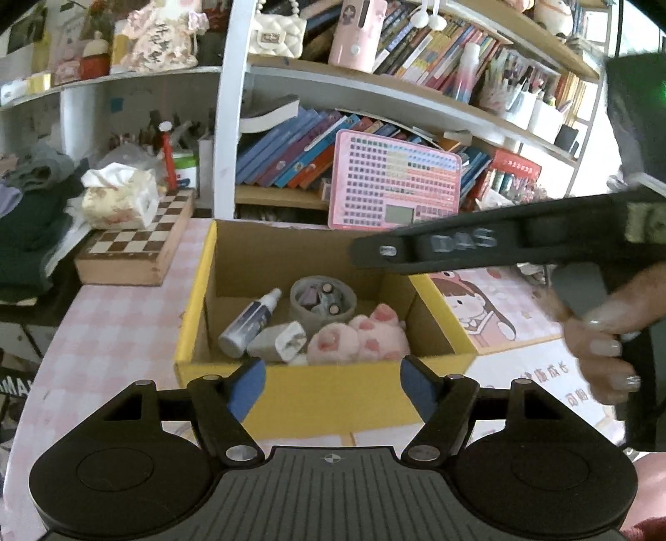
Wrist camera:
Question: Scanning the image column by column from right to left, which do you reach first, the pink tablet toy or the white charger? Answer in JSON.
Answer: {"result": "the pink tablet toy"}

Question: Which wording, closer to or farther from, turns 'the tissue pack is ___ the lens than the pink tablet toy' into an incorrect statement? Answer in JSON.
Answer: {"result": "farther from"}

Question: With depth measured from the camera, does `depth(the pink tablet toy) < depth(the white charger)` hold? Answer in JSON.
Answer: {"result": "no"}

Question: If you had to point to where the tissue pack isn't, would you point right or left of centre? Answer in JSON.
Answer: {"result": "right"}

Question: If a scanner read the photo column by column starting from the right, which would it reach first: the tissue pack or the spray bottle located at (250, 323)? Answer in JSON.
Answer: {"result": "the spray bottle"}

